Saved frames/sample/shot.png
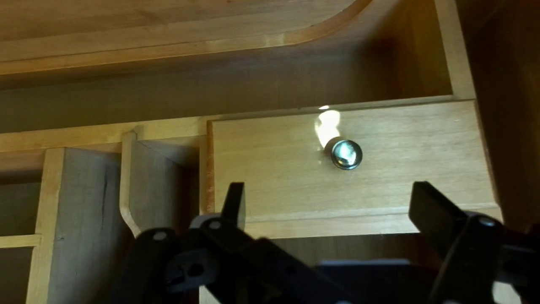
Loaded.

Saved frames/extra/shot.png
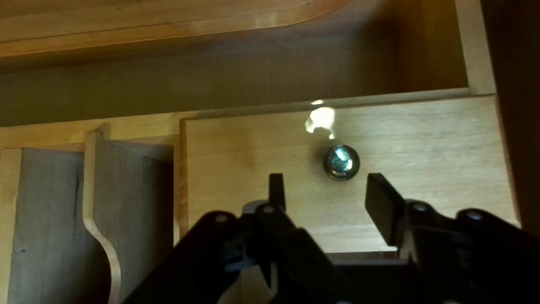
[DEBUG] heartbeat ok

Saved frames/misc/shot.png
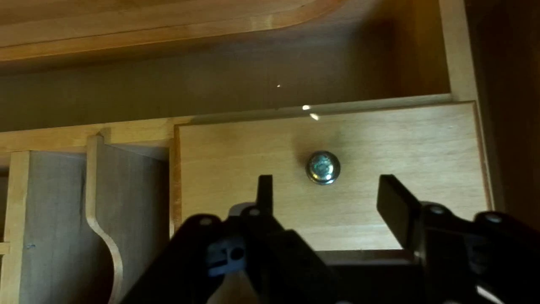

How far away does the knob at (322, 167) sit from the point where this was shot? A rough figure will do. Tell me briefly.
Somewhere near 19 centimetres.
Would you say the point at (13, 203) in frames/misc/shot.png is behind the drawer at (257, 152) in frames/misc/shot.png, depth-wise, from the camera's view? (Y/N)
Y
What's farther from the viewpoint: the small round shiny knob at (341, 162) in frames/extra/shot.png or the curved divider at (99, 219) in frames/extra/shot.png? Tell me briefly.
Looks like the curved divider.
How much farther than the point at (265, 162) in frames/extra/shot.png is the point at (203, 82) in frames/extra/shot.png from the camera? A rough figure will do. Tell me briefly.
19 centimetres farther.
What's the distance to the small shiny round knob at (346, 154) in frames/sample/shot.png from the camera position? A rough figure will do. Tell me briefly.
Somewhere near 22 centimetres.
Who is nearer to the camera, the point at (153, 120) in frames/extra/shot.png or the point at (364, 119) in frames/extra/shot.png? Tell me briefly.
The nearer one is the point at (364, 119) in frames/extra/shot.png.
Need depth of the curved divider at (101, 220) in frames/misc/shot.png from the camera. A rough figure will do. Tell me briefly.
24 centimetres or so.
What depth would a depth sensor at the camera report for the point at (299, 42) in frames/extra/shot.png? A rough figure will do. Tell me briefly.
Close to 39 centimetres.
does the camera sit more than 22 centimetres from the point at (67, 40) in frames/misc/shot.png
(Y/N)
Y
